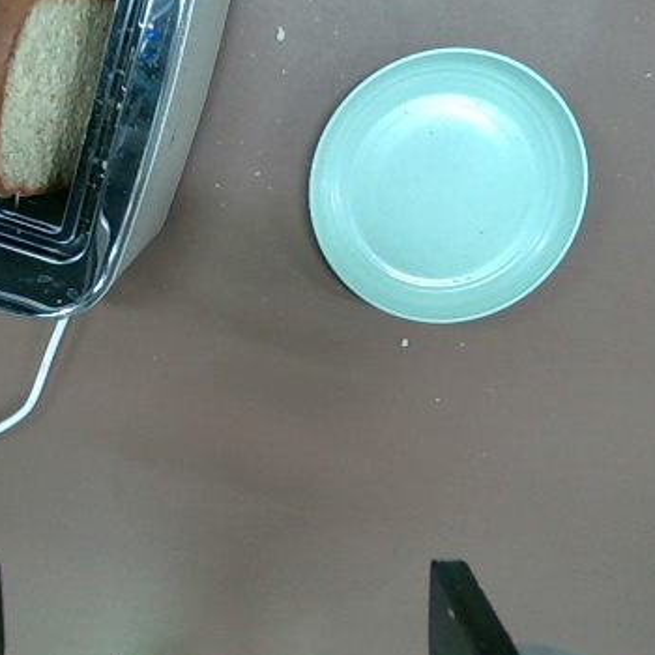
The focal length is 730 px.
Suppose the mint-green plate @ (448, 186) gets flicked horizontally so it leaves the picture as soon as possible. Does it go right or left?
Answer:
Right
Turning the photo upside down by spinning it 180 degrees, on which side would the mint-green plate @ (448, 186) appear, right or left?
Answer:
Left
